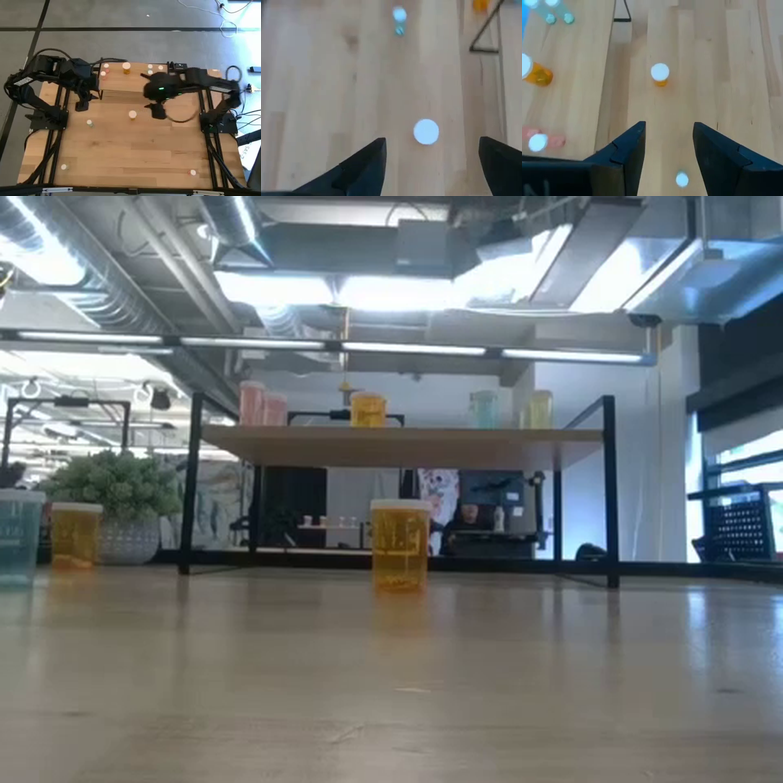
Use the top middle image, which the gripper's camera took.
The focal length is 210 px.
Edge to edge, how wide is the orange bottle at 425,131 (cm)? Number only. 4.5
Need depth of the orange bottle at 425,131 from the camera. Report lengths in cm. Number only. 37.0
